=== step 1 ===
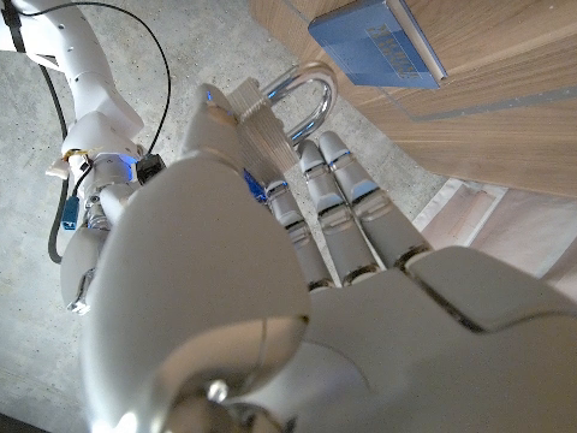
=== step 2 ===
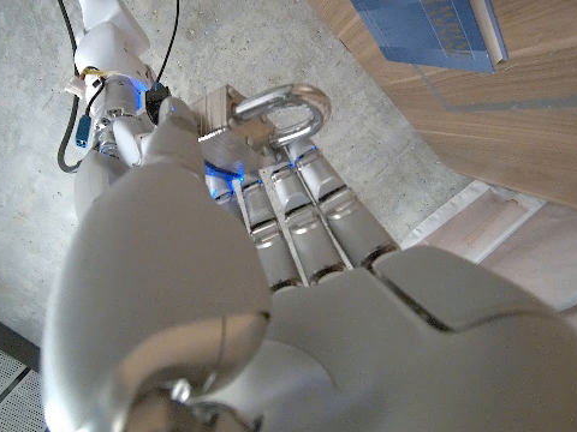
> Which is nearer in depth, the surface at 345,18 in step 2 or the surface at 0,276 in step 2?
The surface at 345,18 in step 2.
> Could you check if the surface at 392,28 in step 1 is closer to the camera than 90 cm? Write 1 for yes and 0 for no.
1
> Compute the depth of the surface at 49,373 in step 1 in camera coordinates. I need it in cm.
96.5 cm.
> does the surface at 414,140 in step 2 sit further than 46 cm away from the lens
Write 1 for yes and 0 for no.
1
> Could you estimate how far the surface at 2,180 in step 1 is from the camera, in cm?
80.0 cm.
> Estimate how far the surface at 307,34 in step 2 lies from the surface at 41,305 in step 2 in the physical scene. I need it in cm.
134.4 cm.
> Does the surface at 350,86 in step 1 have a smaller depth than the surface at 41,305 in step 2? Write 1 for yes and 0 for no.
1
